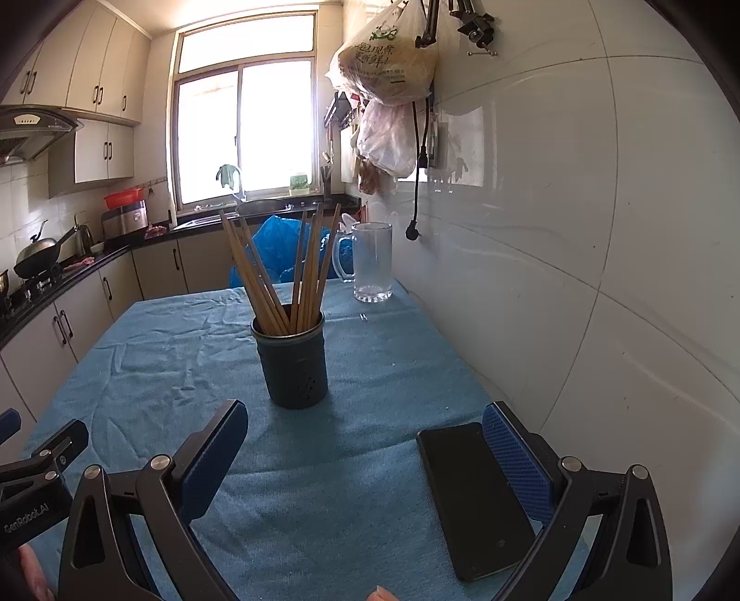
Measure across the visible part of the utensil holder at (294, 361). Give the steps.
Actual size ≈ 7.1 cm
Edge pixels: (261, 365), (325, 358)
Size in the image = √((325 − 261)² + (365 − 358)²) = 64 px
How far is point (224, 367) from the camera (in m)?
0.377
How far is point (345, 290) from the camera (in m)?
0.626
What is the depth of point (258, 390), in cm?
34.0
